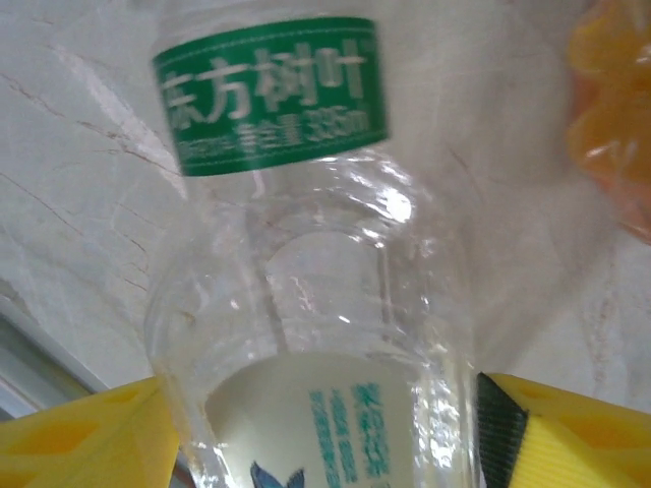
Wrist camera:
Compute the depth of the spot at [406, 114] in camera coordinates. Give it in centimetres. Maybe 10.0 cm.
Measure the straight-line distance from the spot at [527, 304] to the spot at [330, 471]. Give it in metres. ~0.078 m
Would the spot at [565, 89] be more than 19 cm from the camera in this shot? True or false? False
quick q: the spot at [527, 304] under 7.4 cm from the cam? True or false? False
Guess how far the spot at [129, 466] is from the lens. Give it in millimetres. It's 68 mm away.
